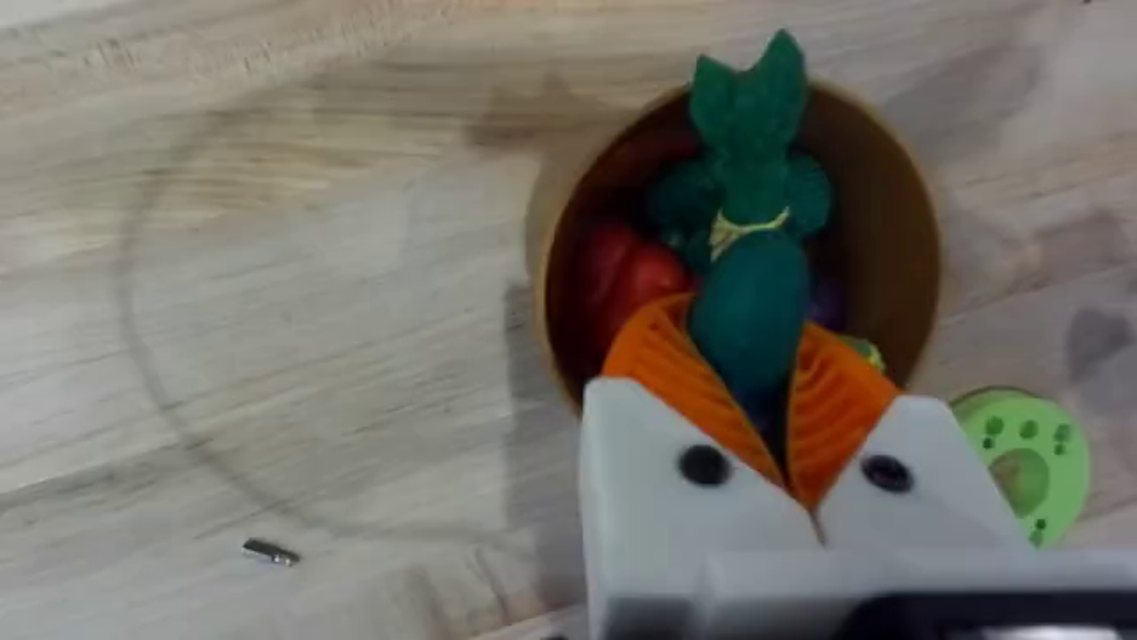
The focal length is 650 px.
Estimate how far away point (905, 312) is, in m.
0.23
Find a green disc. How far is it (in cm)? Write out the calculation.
Location: (1027, 438)
Endpoints: (997, 388), (1076, 519)
Apparent size = √((1076 - 997)² + (519 - 388)²) = 153 px
Physical size ≈ 7.4 cm
Distance from the camera = focal length × physical size / apparent size = 650 × 7.4 / 153 = 31.4 cm
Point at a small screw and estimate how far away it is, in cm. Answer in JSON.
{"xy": [258, 550], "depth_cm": 30.0}
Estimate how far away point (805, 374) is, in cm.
15.9
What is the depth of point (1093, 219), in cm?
33.6
